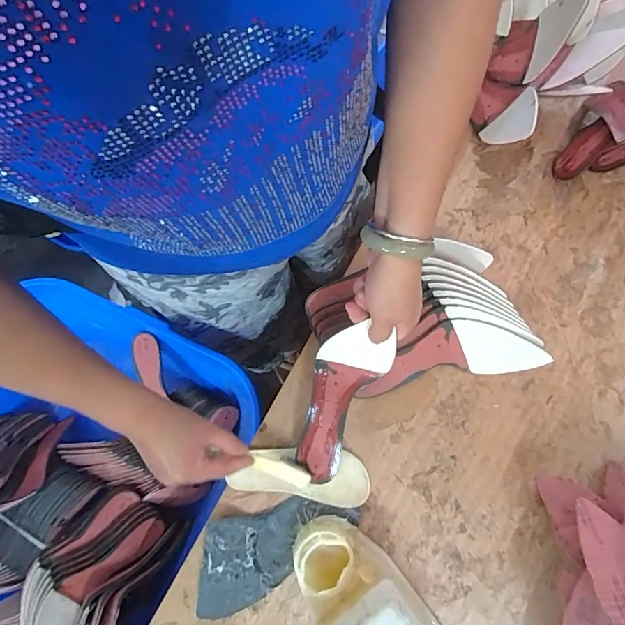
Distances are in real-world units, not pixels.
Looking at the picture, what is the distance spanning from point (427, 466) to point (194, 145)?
1.592 ft

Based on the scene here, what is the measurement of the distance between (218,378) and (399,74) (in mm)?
585

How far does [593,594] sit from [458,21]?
21.98 inches

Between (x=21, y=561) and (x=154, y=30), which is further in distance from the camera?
(x=21, y=561)

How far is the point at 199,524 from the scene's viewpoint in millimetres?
748

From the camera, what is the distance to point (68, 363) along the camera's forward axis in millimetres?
399

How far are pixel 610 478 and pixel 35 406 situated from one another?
976mm

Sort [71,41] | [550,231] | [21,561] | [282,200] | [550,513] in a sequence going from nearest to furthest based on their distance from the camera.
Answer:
[71,41], [282,200], [550,513], [550,231], [21,561]

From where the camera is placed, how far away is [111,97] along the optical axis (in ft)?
0.59

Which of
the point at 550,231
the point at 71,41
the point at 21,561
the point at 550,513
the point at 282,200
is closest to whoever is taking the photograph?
the point at 71,41

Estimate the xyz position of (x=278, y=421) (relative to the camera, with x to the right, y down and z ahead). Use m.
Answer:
(-0.041, 0.147, 0.582)

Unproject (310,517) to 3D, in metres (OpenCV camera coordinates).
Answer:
(0.001, 0.260, 0.542)

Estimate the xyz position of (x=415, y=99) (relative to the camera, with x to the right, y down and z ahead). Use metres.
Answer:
(0.082, -0.165, 0.325)

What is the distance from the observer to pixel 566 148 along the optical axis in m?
0.62

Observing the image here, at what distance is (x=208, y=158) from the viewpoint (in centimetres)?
23.8

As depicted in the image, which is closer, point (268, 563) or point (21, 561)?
point (268, 563)

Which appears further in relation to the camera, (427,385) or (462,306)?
(427,385)

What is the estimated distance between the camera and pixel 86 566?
0.70m

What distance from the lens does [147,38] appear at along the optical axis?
0.17 meters

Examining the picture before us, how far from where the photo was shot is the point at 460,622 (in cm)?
50.8

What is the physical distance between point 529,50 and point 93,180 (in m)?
0.62

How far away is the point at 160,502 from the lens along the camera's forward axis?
73.6cm

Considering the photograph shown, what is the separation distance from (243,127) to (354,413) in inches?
16.77
